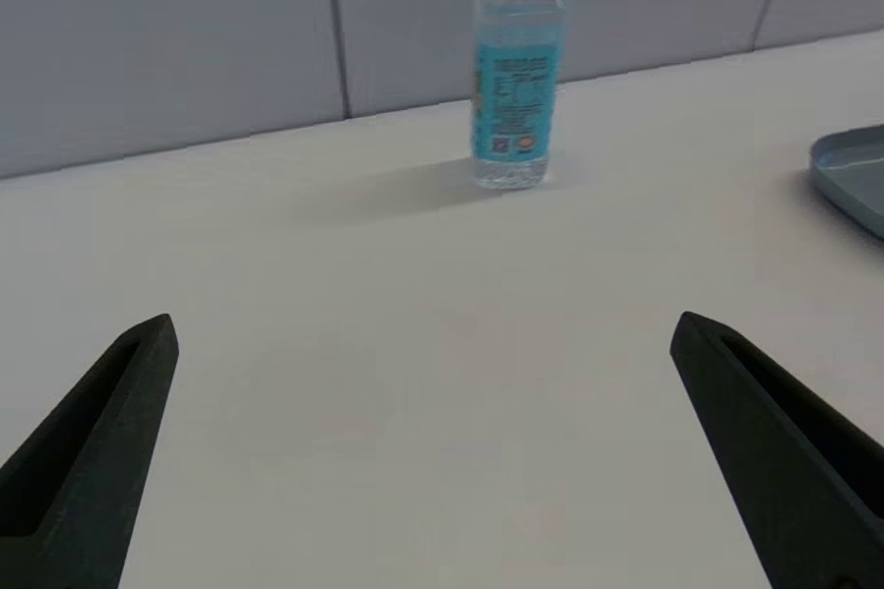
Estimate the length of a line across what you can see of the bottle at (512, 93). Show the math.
Physical span ≈ 5.5 cm
Endpoints: (474, 93), (554, 94)
Span in pixels = sqrt((554 - 474)^2 + (94 - 93)^2) = 80 px
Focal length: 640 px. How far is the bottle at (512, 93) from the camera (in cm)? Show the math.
Distance = focal length * physical span / span in pixels = 640 * 5.5 / 80 = 44.0 cm
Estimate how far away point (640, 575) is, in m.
0.273
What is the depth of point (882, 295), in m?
0.375
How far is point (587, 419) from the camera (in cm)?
33.2
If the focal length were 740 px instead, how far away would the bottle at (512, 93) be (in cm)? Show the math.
Distance = focal length * physical span / span in pixels = 740 * 5.5 / 80 = 50.9 cm
